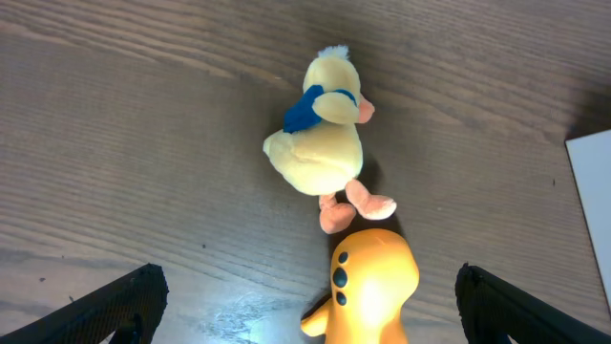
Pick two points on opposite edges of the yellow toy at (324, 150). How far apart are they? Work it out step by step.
True span ≈ 13.0 cm
Opposite edges: (304, 78), (346, 227)
Apparent span = √((346 - 304)² + (227 - 78)²) = 155 px
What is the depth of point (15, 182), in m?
0.271
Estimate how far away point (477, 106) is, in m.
0.299
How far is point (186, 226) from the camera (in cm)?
27.3
